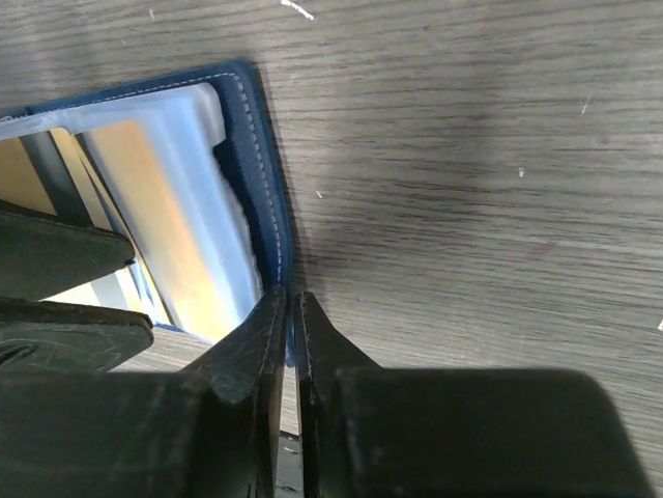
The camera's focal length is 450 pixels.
Seen from the camera, which is farther off, the point at x=193, y=317 or the point at x=103, y=55? the point at x=193, y=317
how far away is the point at x=447, y=159 from the point at x=421, y=213 approximately 0.7 inches
depth from camera for the point at x=421, y=213 approximately 5.2 inches
What's the range from the camera to the point at x=578, y=210? approximately 4.6 inches
depth of the point at x=447, y=159 approximately 4.8 inches
What is the depth value of the point at x=338, y=67? approximately 4.7 inches
Is the point at x=31, y=306 less than 4 inches from the camera? no
